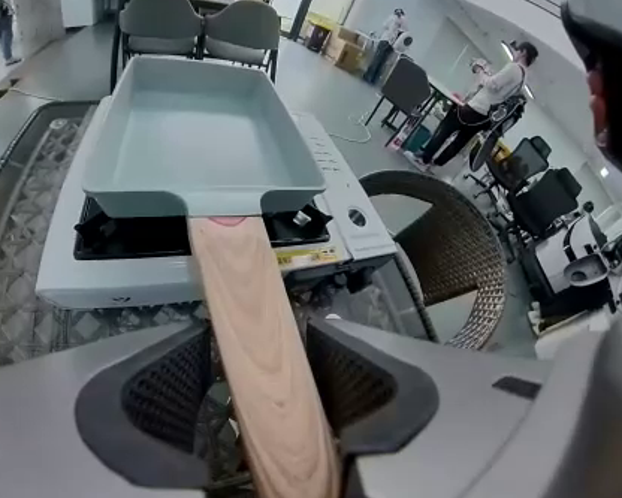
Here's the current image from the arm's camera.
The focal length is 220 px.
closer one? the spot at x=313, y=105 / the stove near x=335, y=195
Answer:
stove near x=335, y=195
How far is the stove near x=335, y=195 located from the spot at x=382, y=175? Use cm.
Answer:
47.7
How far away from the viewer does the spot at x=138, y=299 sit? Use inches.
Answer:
6.1
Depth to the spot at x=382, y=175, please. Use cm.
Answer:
66.9
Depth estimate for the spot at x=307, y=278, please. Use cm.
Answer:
22.0
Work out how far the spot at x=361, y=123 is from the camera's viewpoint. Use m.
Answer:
2.253
